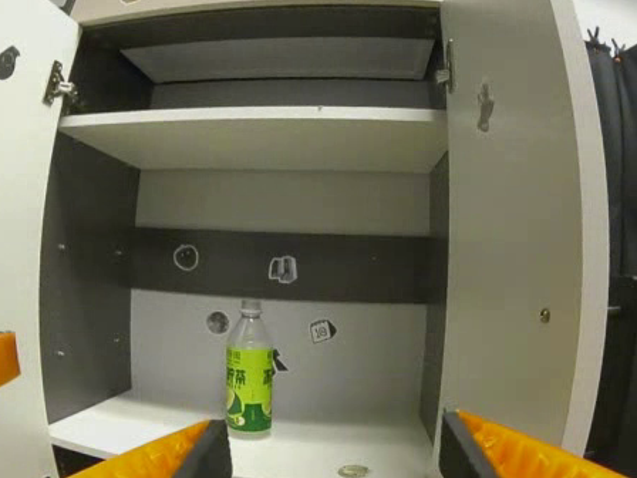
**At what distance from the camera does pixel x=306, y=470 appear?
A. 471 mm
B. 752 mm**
A

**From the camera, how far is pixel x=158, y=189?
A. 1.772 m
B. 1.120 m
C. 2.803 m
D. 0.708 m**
D

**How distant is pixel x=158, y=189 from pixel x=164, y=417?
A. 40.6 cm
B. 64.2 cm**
A

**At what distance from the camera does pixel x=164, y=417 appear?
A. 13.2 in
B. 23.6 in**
B

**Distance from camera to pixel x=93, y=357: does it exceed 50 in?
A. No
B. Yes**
A

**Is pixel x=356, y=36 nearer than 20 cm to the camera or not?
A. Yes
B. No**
B

